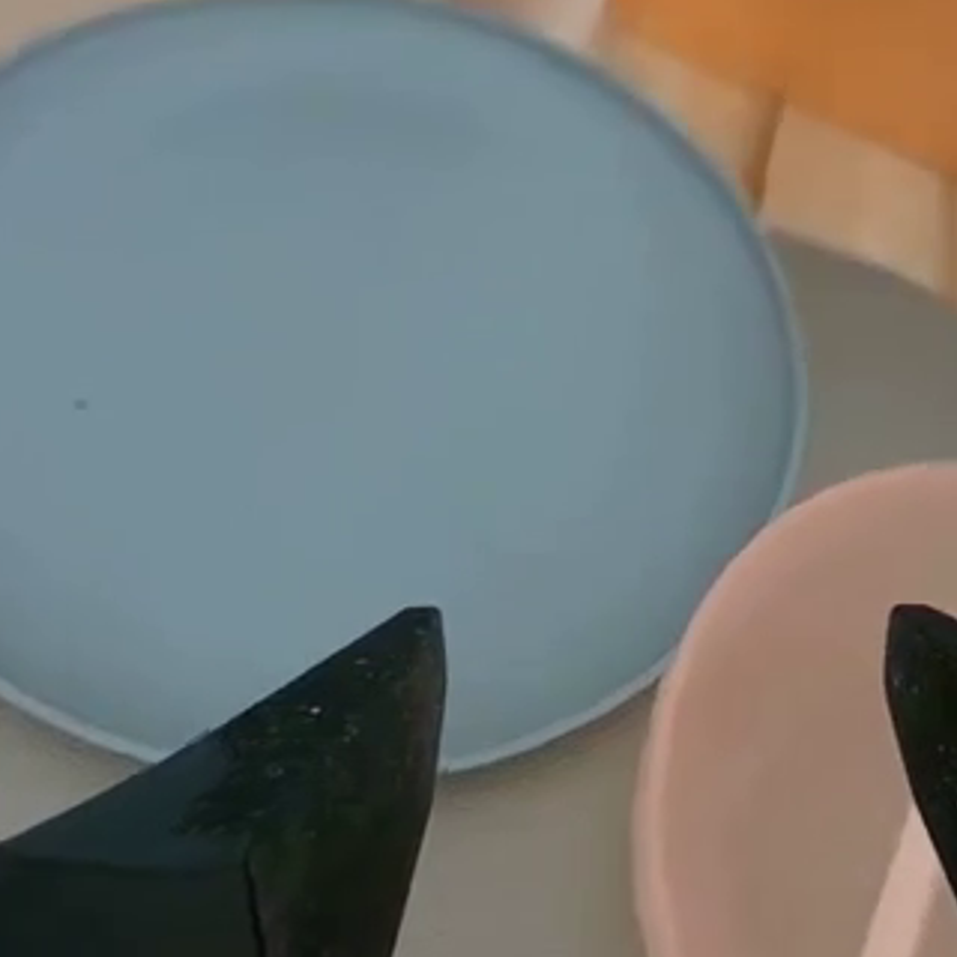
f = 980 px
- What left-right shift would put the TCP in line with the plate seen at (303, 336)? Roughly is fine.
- 9 cm left.
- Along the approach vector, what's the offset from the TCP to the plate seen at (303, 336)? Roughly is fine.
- 18 cm.
